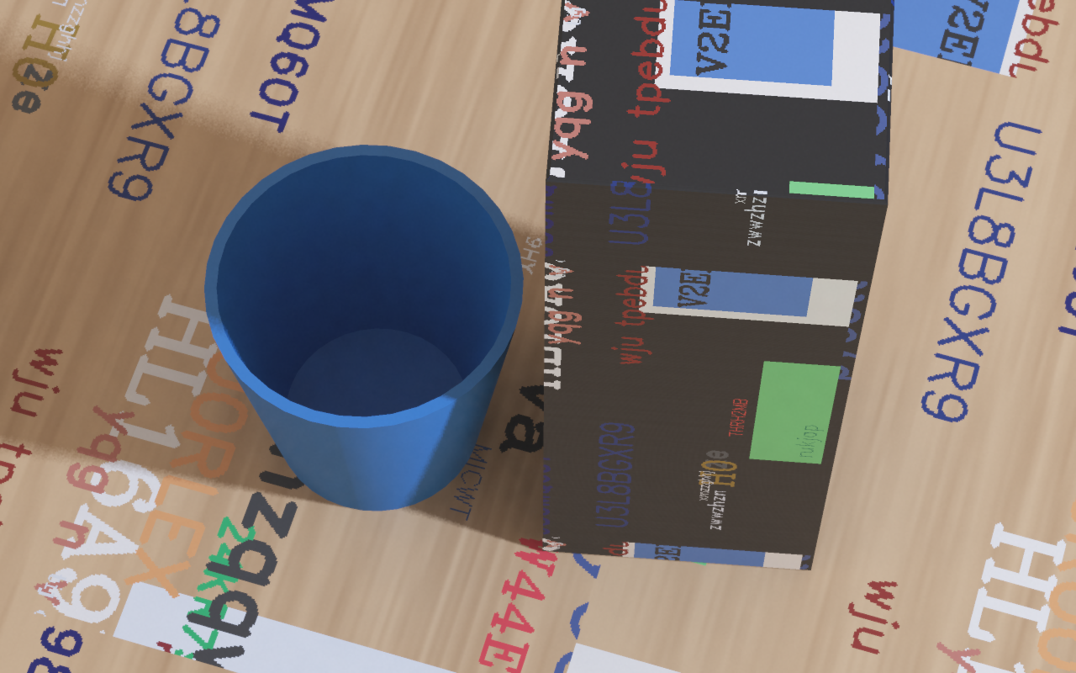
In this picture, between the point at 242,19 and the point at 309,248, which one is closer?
the point at 309,248

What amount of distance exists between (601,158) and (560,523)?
6.96 inches

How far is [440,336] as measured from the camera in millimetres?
823

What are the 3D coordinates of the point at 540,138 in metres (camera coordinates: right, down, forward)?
(0.001, -0.055, 0.862)

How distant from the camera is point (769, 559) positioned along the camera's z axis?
0.800m

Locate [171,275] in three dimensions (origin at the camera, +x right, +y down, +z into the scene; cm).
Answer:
(-9.9, -1.6, 84.3)

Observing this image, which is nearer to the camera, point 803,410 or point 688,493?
point 803,410

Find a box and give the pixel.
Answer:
(708, 269)

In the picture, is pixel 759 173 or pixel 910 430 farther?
pixel 910 430

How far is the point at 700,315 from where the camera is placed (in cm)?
68.0

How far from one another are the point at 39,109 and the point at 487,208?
0.164 metres

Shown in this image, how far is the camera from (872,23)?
2.127 feet

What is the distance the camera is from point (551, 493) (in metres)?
0.773

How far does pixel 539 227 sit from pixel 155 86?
0.380 ft

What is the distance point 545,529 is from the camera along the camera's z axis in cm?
79.4

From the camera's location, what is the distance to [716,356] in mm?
698

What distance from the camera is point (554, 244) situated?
65.6cm

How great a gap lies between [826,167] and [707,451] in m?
0.128
